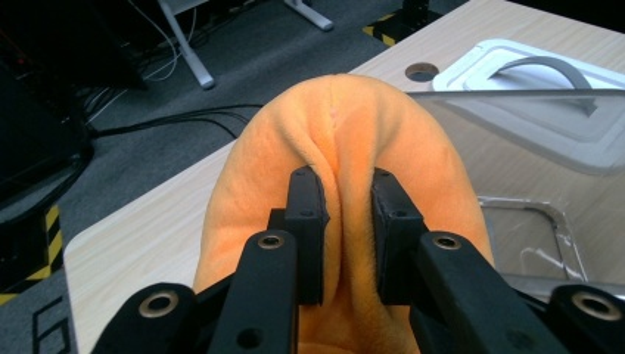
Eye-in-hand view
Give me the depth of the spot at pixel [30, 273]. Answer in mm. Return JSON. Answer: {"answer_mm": 1161}
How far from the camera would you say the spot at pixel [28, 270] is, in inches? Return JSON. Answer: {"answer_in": 46.1}
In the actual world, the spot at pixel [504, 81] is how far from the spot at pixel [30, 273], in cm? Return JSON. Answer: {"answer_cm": 156.2}
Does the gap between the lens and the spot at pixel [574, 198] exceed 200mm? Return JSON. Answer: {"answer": true}
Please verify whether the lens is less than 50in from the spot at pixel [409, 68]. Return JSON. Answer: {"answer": true}
